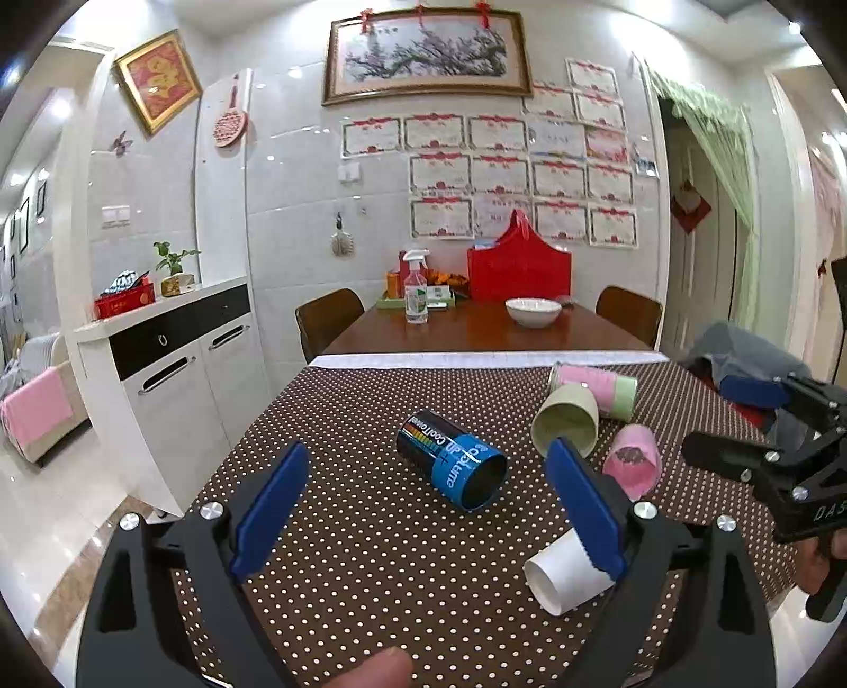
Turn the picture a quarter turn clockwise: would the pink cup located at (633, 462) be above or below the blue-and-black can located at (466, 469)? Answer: Below.
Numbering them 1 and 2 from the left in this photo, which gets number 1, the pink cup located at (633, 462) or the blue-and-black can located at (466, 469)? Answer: The blue-and-black can.
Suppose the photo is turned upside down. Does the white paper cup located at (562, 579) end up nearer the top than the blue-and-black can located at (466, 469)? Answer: Yes.
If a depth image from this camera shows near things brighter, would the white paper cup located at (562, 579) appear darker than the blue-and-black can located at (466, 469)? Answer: No.
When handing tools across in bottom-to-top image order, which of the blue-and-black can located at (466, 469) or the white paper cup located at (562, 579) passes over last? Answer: The blue-and-black can.
